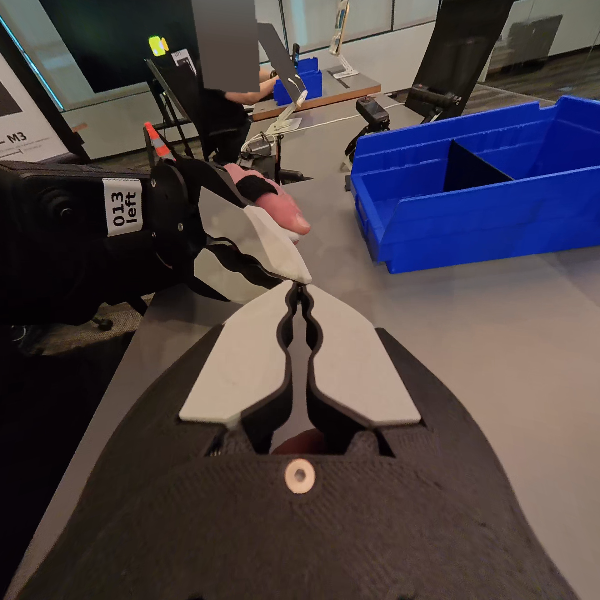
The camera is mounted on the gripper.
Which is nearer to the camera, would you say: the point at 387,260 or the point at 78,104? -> The point at 387,260
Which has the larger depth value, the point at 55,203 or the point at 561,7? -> The point at 561,7
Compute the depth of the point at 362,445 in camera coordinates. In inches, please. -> About 2.3 inches
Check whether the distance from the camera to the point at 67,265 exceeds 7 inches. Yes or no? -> Yes
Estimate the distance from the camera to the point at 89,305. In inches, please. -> About 12.7 inches
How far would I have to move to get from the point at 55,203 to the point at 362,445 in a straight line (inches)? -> About 7.6 inches
